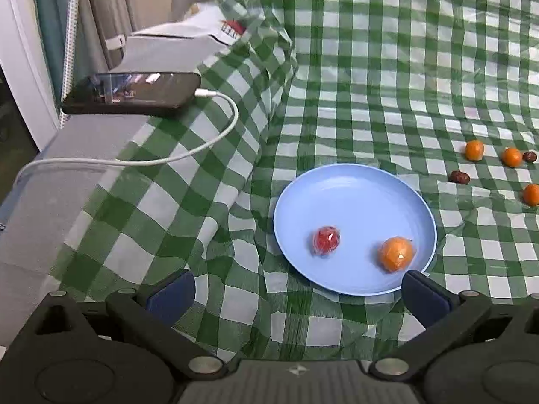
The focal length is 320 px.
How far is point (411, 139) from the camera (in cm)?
52.4
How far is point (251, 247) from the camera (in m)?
0.32
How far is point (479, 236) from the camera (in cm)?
38.4
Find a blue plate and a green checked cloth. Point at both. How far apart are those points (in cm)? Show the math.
Blue plate: pixel (370, 206), depth ≈ 41.2 cm
Green checked cloth: pixel (399, 38), depth ≈ 57.5 cm
Difference in the image plane ≈ 35.3 cm
Depth difference = 57.5 − 41.2 = 16.3 cm
Straight-line distance = √(difference in the image plane² + depth difference²) = √(35.3² + 16.3²) = 38.9 cm
